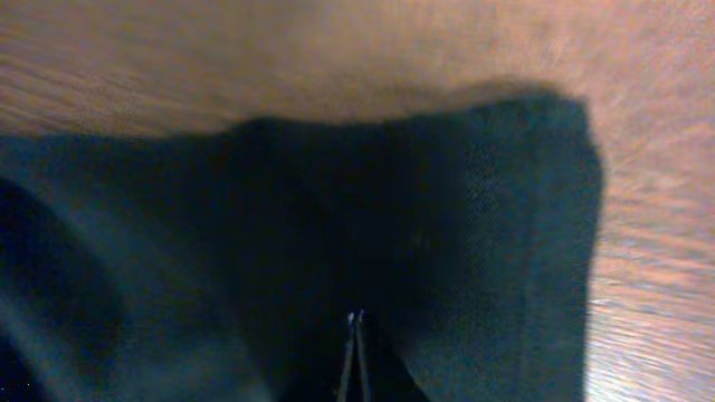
### What is the distance between the camera and pixel (494, 285) (inches)?
around 4.3 in

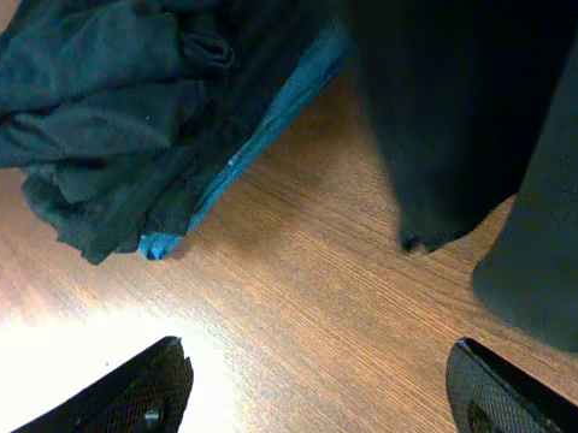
### What is the distance between the camera and pixel (81, 112) (inches)?
around 10.2 in

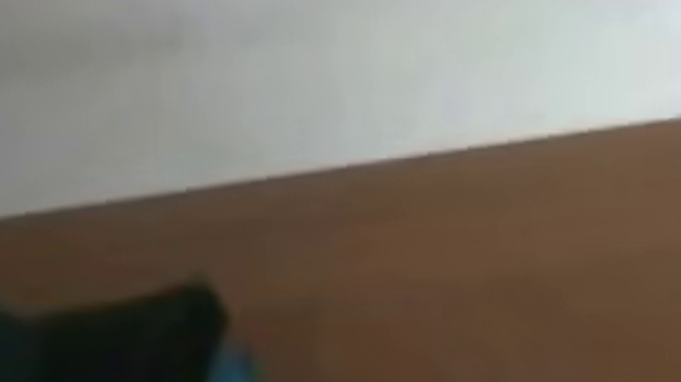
### What is the distance between the camera and pixel (239, 124) (inches)?
around 25.3 in

